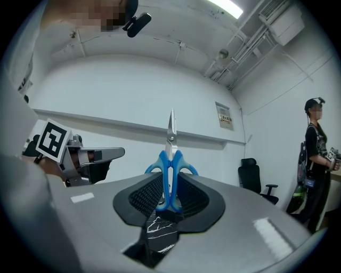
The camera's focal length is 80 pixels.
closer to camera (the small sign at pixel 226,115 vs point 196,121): Point 196,121
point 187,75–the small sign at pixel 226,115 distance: 3.5 feet
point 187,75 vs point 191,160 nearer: Point 191,160
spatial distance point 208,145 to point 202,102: 2.2 feet
